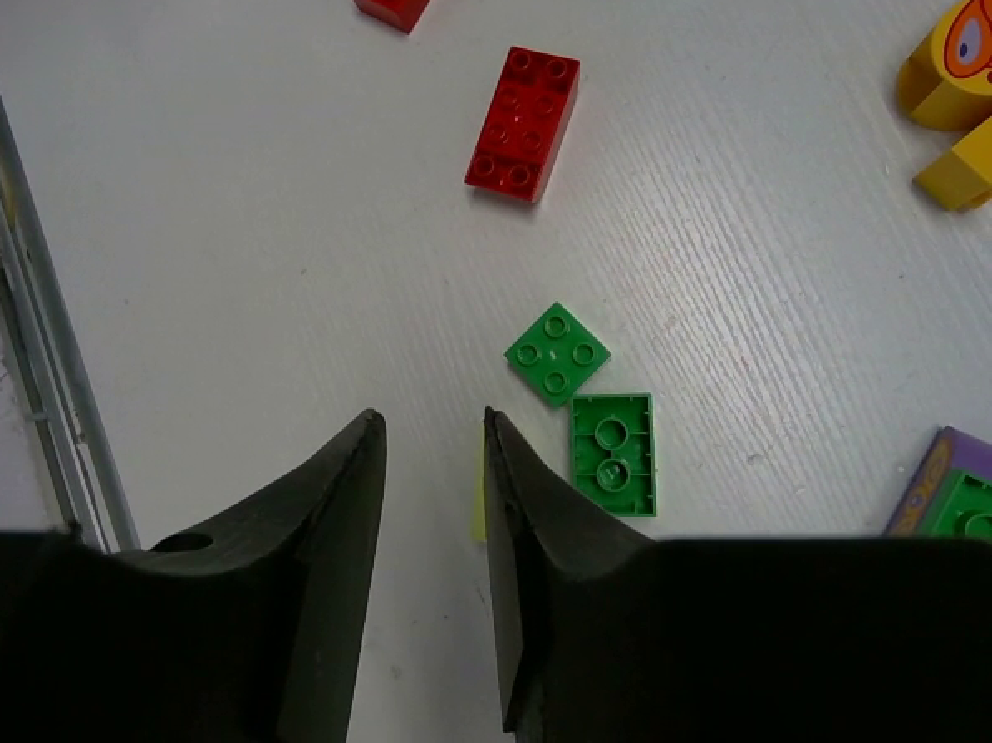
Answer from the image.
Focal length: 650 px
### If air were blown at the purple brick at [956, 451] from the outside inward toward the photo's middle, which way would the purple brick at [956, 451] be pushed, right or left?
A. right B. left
B.

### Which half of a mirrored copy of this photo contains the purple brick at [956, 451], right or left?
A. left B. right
A.

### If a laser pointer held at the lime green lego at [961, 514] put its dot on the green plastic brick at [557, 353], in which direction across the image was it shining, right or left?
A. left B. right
A.

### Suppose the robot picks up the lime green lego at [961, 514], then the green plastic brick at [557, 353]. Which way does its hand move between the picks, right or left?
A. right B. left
B.

